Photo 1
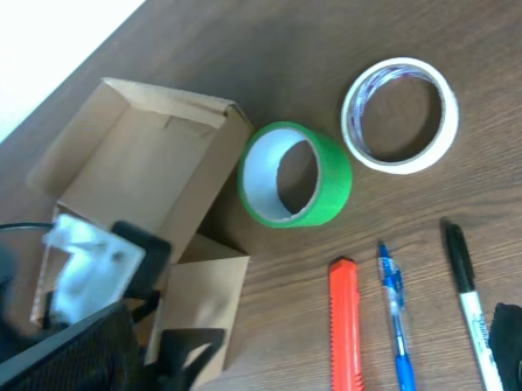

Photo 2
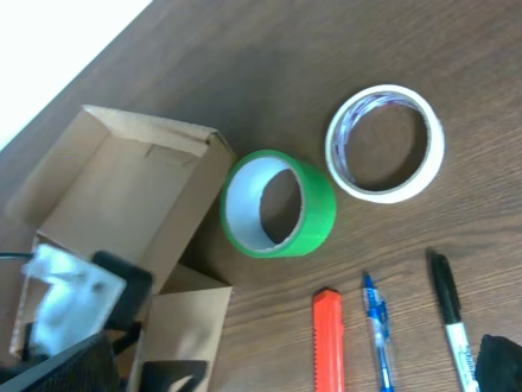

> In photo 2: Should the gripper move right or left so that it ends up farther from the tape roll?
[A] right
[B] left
[B]
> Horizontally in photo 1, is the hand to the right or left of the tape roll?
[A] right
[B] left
[B]
